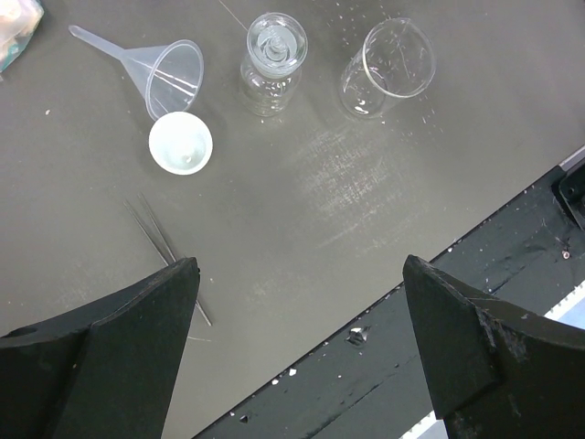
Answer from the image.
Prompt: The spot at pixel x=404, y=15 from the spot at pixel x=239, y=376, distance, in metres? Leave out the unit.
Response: 0.363

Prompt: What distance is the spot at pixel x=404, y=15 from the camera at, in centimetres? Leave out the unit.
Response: 33.5

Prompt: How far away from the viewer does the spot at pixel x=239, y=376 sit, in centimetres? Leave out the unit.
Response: 30.5

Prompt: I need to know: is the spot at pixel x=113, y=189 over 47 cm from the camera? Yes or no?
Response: No.

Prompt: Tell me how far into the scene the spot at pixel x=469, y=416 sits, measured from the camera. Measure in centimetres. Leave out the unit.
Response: 9.0

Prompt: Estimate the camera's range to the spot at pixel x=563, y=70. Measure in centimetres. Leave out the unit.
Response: 36.7

